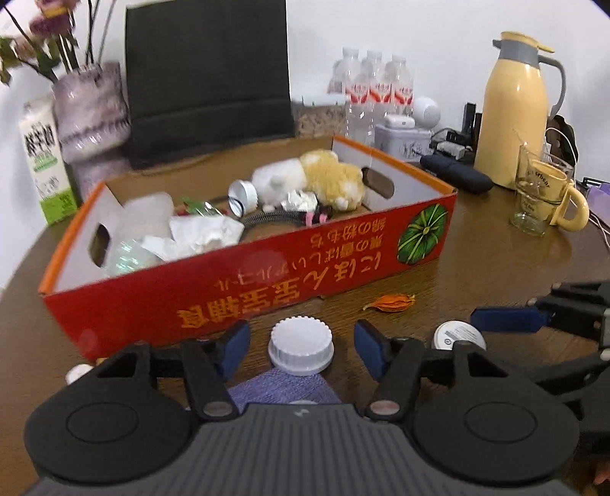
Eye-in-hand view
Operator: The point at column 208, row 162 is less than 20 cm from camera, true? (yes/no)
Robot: no
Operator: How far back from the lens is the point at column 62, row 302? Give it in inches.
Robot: 4.9 in
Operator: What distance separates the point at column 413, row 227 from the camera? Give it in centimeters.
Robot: 21.0 cm
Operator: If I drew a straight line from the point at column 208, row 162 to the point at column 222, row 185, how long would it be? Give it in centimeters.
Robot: 3.6 cm
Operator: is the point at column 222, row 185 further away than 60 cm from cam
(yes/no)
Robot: no
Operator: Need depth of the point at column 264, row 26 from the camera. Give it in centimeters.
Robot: 31.8 cm
